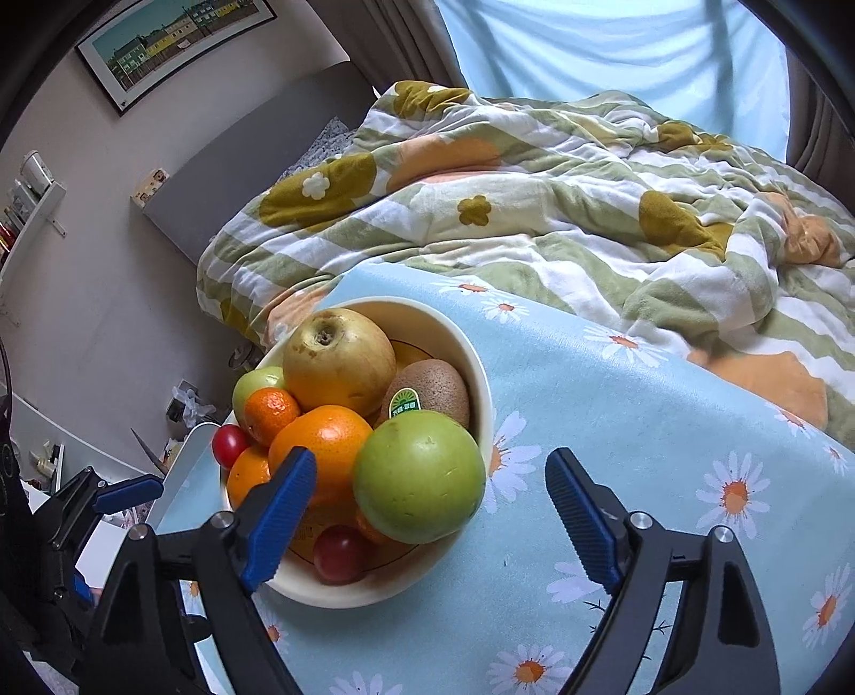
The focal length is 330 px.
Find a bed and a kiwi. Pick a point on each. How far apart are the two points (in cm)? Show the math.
Bed: pixel (534, 213), depth ~ 50.1 cm
Kiwi: pixel (433, 390), depth ~ 16.3 cm
Gap across the image ~ 32.7 cm
Depth gap = 50.1 - 16.3 = 33.8 cm
Distance = sqrt(gap across the image**2 + depth gap**2) = sqrt(32.7**2 + 33.8**2) = 47.0 cm
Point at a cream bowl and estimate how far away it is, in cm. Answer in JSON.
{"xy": [483, 385], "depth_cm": 16.0}
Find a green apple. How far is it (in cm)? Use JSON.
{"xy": [420, 475], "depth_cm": 10.8}
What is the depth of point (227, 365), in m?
1.188
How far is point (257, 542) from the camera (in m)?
0.065
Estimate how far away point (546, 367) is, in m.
0.191
